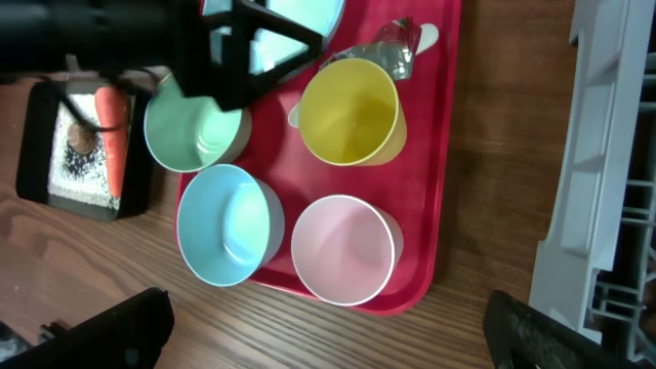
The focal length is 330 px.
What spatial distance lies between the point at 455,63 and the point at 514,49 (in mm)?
48

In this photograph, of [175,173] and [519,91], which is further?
[175,173]

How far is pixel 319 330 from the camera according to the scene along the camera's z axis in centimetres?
32.6

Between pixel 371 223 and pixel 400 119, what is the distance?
0.340ft

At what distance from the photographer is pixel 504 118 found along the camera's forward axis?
0.27 metres

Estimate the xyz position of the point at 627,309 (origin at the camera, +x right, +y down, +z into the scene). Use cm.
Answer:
(20.1, 8.3, 21.8)

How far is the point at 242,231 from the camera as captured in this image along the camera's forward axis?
371 millimetres

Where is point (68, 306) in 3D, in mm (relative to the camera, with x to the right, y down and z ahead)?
(-395, 190, 507)

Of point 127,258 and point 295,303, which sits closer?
point 295,303

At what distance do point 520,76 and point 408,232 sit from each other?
15.6cm

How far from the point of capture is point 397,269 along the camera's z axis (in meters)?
0.29

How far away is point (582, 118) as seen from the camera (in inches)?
7.84

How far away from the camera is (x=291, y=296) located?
0.34m

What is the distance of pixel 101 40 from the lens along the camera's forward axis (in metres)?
0.19

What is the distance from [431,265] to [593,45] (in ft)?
0.60

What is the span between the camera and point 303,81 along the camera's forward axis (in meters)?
0.35

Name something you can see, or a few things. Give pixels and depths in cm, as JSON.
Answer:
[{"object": "pink cup", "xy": [343, 251], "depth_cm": 29.9}]

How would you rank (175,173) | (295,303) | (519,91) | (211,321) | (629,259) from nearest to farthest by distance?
(629,259) < (519,91) < (295,303) < (211,321) < (175,173)
